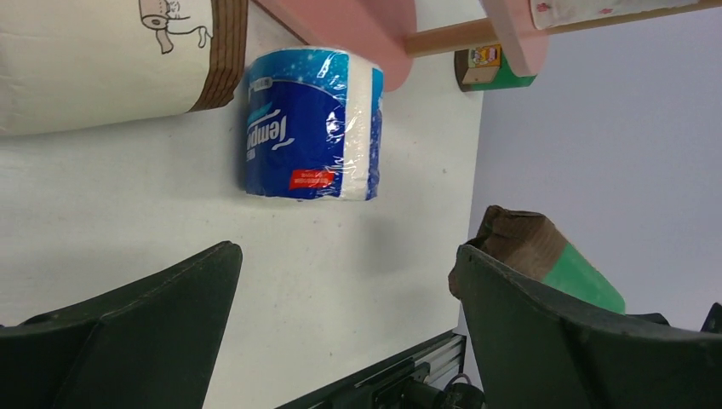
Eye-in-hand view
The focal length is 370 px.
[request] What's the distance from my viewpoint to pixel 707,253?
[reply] Roughly 63.8 cm
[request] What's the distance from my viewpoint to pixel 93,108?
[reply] Roughly 15.8 cm
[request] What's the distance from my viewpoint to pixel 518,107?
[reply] Roughly 83.3 cm
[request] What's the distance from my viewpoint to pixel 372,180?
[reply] Roughly 30.2 cm
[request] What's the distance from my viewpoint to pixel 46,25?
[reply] Roughly 12.6 cm
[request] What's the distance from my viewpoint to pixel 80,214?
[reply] Roughly 22.3 cm
